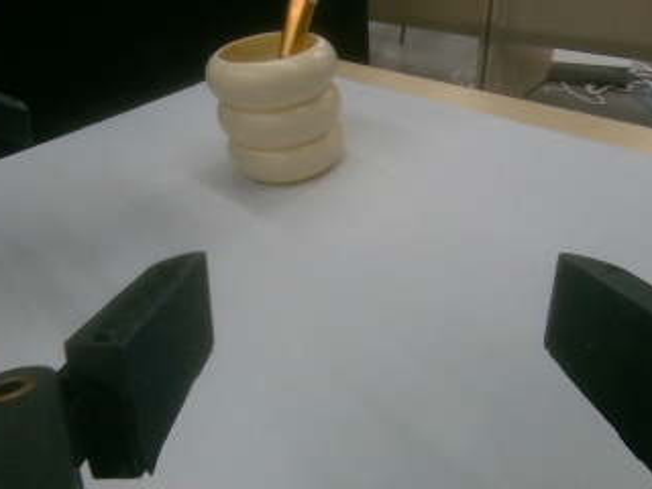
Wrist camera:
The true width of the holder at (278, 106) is 95 millimetres.
